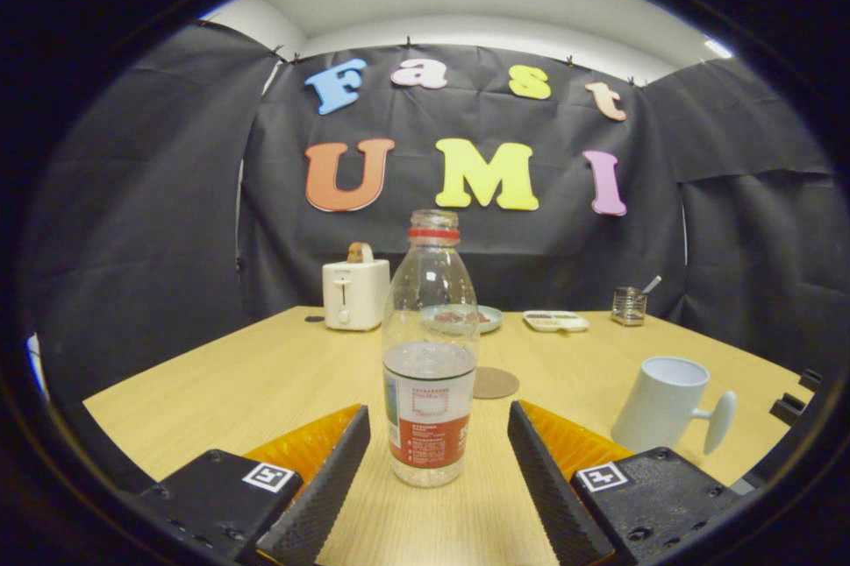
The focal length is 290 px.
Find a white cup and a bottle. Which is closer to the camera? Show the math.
White cup: pixel (659, 410), depth: about 18.8 cm
Bottle: pixel (428, 331), depth: about 16.1 cm
Depths: 16.1 < 18.8
Closer to the camera: bottle
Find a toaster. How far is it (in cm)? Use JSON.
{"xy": [354, 281], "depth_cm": 59.4}
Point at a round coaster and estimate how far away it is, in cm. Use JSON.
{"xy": [495, 382], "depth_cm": 40.9}
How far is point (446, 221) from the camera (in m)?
0.17
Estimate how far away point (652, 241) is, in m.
0.87
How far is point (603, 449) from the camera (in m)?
0.09
